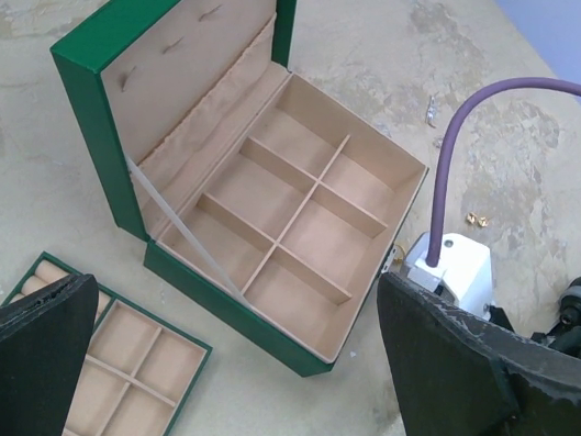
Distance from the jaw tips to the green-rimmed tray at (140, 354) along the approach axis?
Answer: around 3 inches
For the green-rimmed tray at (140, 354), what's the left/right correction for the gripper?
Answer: 3 inches to the left
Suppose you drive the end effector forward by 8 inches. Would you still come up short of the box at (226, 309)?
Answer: no
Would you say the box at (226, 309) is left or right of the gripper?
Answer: left
